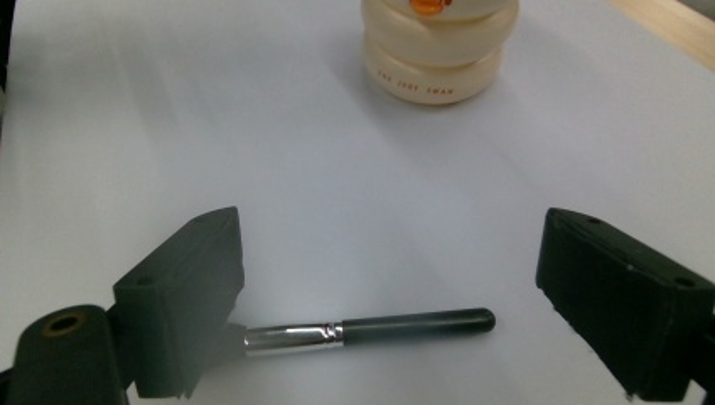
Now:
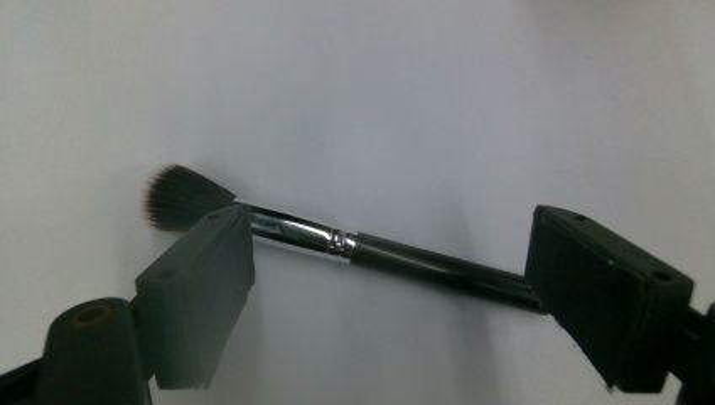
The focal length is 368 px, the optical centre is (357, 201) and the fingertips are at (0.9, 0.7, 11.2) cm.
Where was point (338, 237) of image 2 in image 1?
[329, 328]
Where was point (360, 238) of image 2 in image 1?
[344, 324]
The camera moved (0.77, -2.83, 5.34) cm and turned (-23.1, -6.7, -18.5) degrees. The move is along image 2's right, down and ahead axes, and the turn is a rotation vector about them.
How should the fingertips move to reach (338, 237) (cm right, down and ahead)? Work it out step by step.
In image 1: (329, 328)
Lens distortion: small
Corrected for the turn = (329, 328) rotated by (23.1, 6.7, 18.5) degrees = (359, 169)
Shift in y = 169 - 237 = -68 px
Pixels from centre = 169 - 201 = -32 px
Depth = (focal length * move down - pixels from centre * move ahead) / shift = (368 * (-2.83) - (-32) * 5.34) / (-68) = (-1041.44 - (-170.88)) / (-68) = -870.56 / (-68) = 12.8 cm
Right of the camera = (x - centre x) * depth / focal length = (338 - 357) * 12.8 / 368 = -0.7 cm
Down from the camera = (y - centre y) * depth / focal length = (237 - 201) * 12.8 / 368 = 1.3 cm
Offset = (right, down, depth) - fingertips = (-0.7, 1.3, 12.8) - (0.9, 0.7, 11.2) = (-1.6, 0.6, 1.6) cm
If I closed now, would that point be between the fingertips? maybe
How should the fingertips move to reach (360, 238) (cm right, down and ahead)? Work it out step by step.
In image 1: (344, 324)
Lens distortion: small
Corrected for the turn = (344, 324) rotated by (23.1, 6.7, 18.5) degrees = (373, 170)
Shift in y = 170 - 238 = -68 px
Pixels from centre = 170 - 201 = -31 px
Depth = (focal length * move down - pixels from centre * move ahead) / shift = (368 * (-2.83) - (-31) * 5.34) / (-68) = (-1041.44 - (-165.54)) / (-68) = -875.9 / (-68) = 12.9 cm
Right of the camera = (x - centre x) * depth / focal length = (360 - 357) * 12.9 / 368 = 0.1 cm
Down from the camera = (y - centre y) * depth / focal length = (238 - 201) * 12.9 / 368 = 1.3 cm
Offset = (right, down, depth) - fingertips = (0.1, 1.3, 12.9) - (0.9, 0.7, 11.2) = (-0.8, 0.6, 1.7) cm
If I closed now, would that point be between the fingertips? maybe
